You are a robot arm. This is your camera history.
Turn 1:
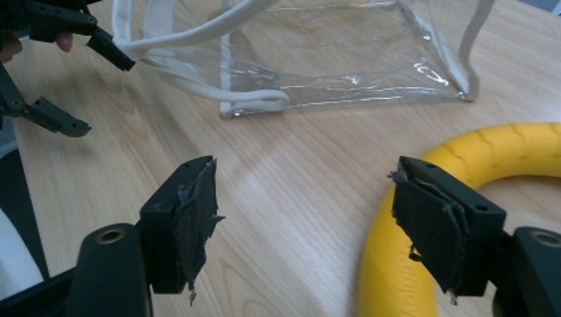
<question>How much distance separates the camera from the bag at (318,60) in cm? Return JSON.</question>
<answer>{"answer_cm": 31.9}</answer>
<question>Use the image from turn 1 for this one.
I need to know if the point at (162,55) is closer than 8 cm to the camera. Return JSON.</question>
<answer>{"answer": false}</answer>
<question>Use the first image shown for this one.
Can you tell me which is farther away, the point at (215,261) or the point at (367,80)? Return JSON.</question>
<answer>{"answer": "point at (367,80)"}</answer>
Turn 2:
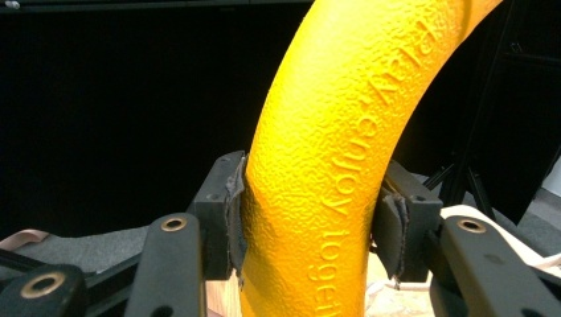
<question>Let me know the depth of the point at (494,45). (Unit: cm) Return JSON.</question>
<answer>{"answer_cm": 105.1}</answer>
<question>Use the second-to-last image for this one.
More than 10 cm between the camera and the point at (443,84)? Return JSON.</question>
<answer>{"answer": true}</answer>
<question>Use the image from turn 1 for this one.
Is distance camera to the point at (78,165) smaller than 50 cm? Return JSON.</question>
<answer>{"answer": true}</answer>
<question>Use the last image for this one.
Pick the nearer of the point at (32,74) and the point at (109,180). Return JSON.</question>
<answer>{"answer": "point at (32,74)"}</answer>
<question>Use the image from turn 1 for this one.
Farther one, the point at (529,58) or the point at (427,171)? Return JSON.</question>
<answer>{"answer": "point at (529,58)"}</answer>
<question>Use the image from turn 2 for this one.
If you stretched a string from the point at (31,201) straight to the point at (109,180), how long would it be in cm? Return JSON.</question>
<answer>{"answer_cm": 29.1}</answer>
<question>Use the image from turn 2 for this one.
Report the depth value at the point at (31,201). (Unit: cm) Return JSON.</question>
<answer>{"answer_cm": 107.4}</answer>
